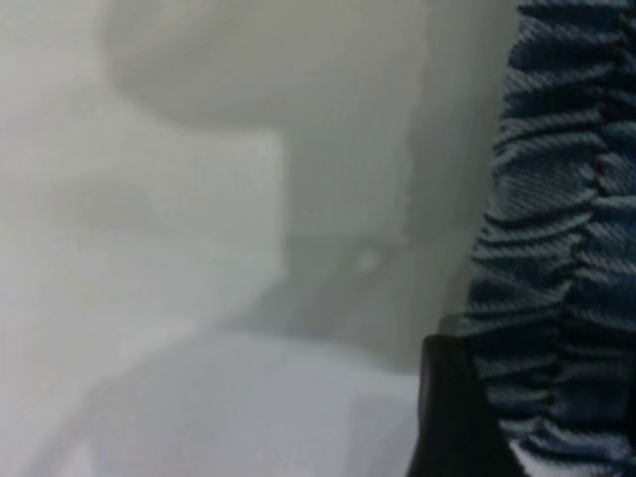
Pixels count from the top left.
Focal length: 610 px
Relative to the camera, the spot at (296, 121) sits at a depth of 12 centimeters.
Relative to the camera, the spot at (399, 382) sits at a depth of 13 centimeters.
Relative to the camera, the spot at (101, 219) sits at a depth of 12 centimeters.
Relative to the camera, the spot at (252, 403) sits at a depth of 13 centimeters.
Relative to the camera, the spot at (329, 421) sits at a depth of 13 centimeters.
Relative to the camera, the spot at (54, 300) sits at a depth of 12 centimeters.
